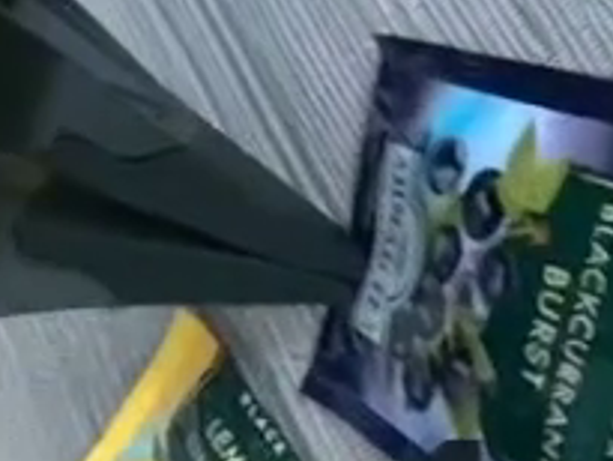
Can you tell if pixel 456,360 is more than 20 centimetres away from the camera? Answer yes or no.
No.
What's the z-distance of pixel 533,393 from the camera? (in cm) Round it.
The estimated depth of pixel 533,393 from the camera is 15 centimetres.
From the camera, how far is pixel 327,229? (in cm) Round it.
The distance from the camera to pixel 327,229 is 17 centimetres.
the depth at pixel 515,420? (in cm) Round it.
The distance from the camera to pixel 515,420 comes out to 15 centimetres.
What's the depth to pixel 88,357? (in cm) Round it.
The range from the camera to pixel 88,357 is 22 centimetres.
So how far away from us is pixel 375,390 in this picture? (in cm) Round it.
The camera is separated from pixel 375,390 by 17 centimetres.
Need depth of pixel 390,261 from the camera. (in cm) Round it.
Measured from the camera, pixel 390,261 is 17 centimetres away.
